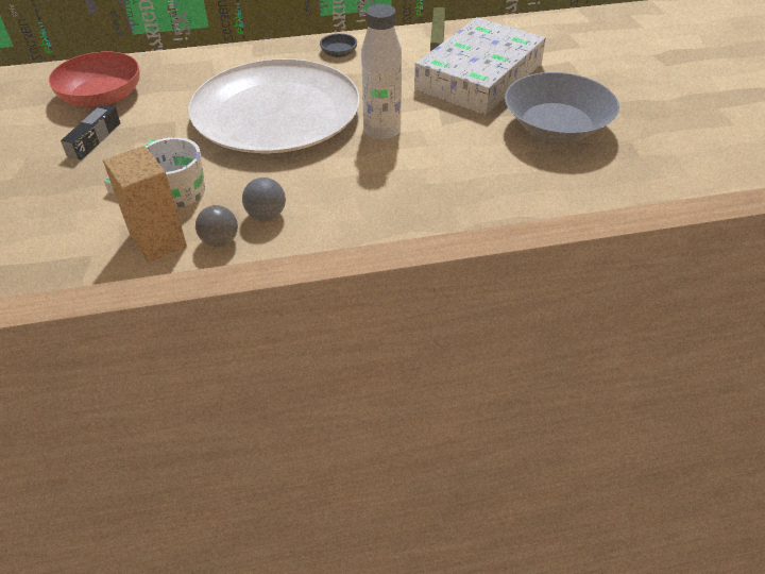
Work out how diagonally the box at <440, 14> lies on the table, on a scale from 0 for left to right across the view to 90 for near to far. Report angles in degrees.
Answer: 85°
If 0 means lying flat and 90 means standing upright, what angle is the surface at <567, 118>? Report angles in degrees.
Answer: 0°
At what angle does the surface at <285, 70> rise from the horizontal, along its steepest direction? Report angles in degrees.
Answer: 27°
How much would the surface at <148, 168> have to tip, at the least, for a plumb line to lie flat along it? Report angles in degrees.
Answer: 90°
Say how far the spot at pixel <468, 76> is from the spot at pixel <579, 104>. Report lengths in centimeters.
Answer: 14 cm
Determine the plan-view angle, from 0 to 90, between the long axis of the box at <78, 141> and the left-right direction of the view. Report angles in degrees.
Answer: 72°
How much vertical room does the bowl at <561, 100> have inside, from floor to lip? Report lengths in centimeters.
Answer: 3 cm
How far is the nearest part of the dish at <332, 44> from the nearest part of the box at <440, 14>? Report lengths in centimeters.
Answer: 10 cm
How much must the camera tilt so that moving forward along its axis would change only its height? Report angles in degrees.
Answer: 44°
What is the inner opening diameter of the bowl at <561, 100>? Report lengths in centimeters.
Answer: 12 cm
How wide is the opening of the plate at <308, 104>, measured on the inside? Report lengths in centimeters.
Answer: 20 cm
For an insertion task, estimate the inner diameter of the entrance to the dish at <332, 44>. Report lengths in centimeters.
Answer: 5 cm
